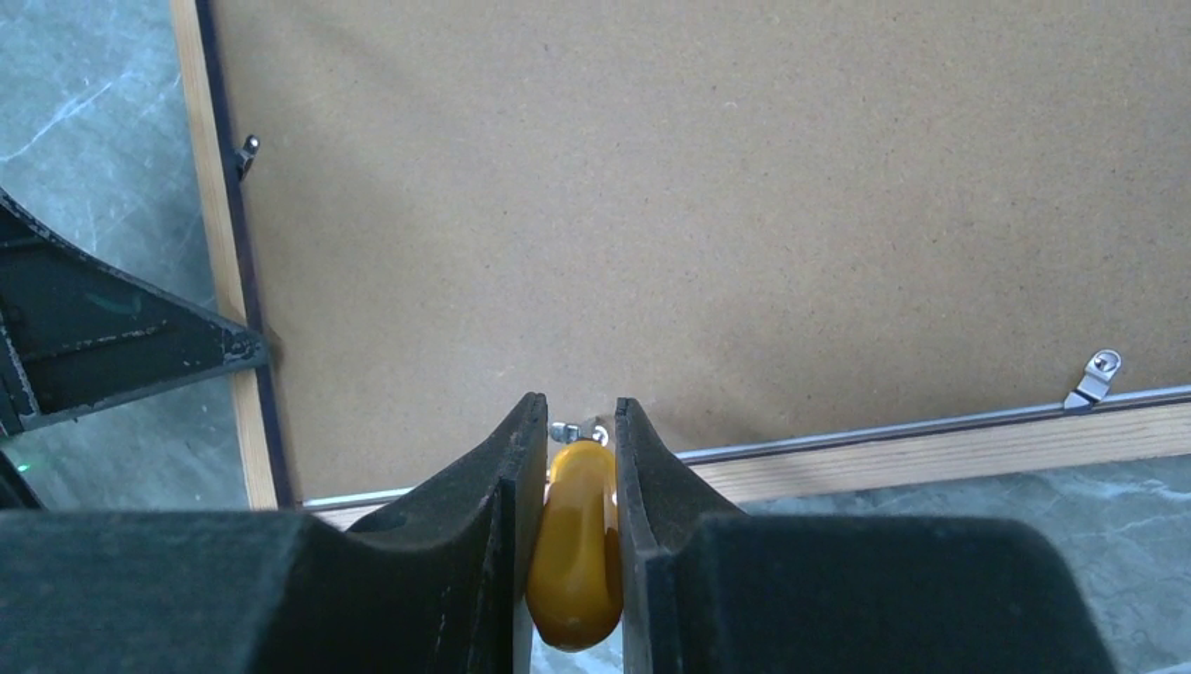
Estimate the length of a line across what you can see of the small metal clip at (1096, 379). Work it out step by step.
Physical size ≈ 2.1 cm
Edge pixels: (1077, 410), (1114, 351)
Size in pixels = sqrt((1114 - 1077)^2 + (410 - 351)^2) = 70 px
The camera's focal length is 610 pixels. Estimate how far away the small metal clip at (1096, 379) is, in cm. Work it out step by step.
Depth = focal length * physical size / size in pixels = 610 * 2.1 / 70 = 18.3 cm
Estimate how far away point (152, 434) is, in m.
0.305
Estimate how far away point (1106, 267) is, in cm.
18.7
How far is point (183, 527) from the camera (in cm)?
3.3
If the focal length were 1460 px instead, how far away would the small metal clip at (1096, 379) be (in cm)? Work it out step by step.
Depth = focal length * physical size / size in pixels = 1460 * 2.1 / 70 = 43.8 cm
